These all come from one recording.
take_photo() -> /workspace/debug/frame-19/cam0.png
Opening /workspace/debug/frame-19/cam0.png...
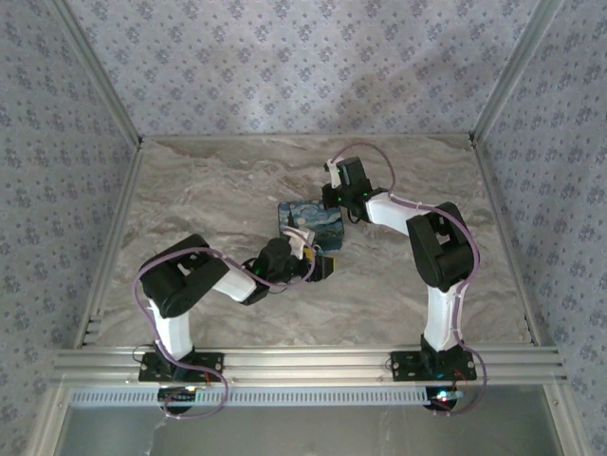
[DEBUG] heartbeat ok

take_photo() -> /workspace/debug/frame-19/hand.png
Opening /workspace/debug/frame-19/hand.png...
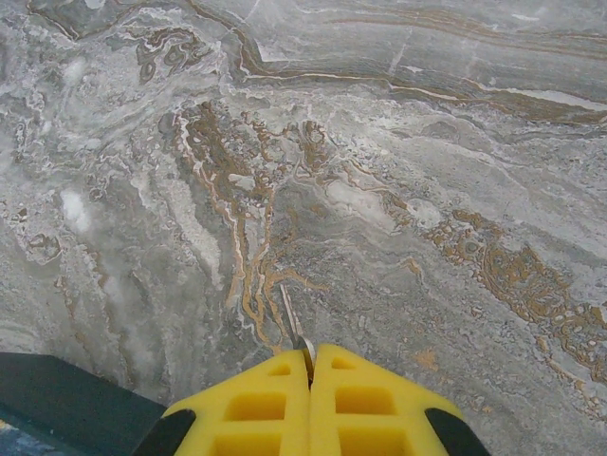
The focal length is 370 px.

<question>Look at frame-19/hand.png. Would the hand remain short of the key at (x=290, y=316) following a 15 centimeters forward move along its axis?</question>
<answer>no</answer>
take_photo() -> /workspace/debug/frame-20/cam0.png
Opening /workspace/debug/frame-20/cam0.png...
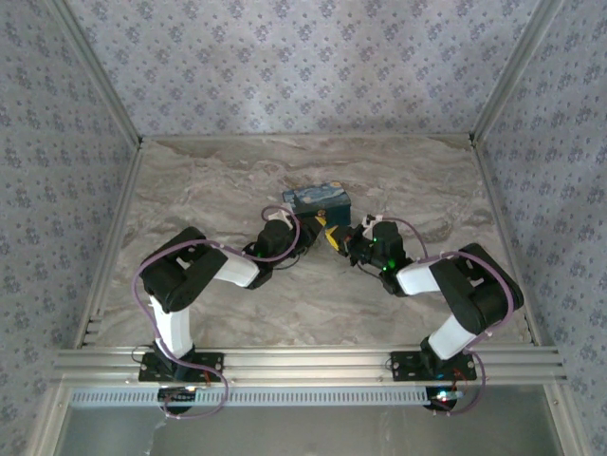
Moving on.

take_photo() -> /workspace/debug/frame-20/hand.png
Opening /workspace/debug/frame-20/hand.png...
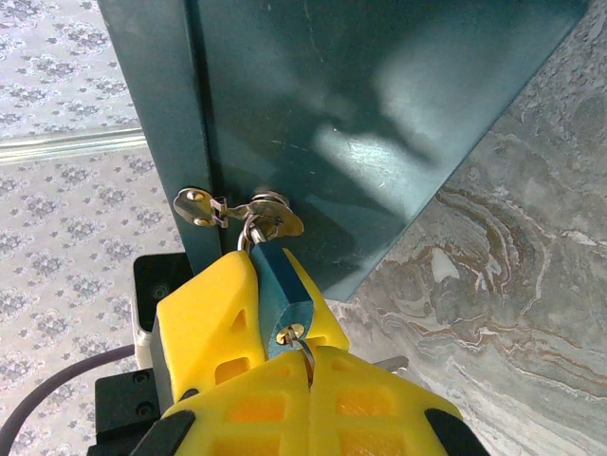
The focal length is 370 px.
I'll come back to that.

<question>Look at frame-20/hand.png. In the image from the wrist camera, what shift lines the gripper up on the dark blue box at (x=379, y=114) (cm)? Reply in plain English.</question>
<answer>Needs 1.7 centimeters to the right and 5.9 centimeters up to point at the dark blue box at (x=379, y=114).</answer>
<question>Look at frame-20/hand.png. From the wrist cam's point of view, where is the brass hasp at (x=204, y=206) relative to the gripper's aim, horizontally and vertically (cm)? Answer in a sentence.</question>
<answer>Translate 3.2 centimeters to the left and 2.8 centimeters up.</answer>
